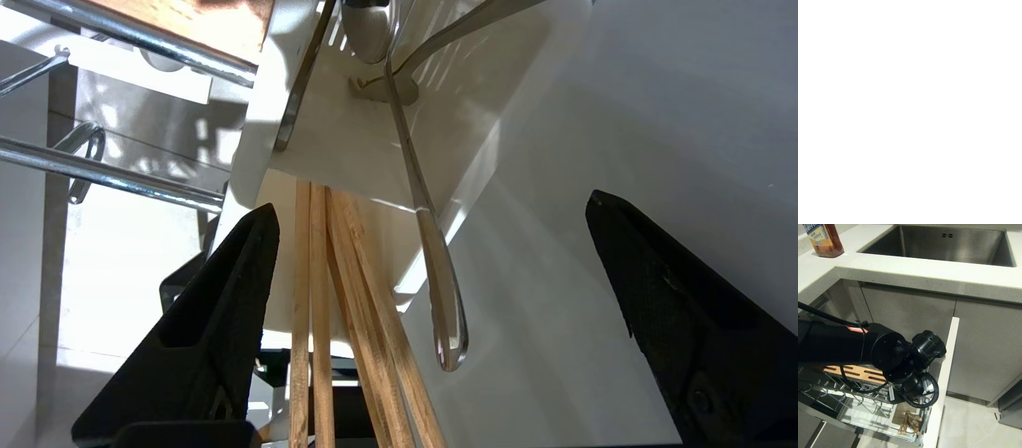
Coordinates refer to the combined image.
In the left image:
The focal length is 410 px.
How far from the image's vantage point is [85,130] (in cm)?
68.3

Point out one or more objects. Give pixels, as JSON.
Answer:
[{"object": "shiny metal spoon", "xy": [436, 273]}, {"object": "light wooden chopsticks", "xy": [325, 299]}]

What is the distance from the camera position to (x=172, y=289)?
62.1 cm

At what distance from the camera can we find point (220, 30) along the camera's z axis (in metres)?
0.104
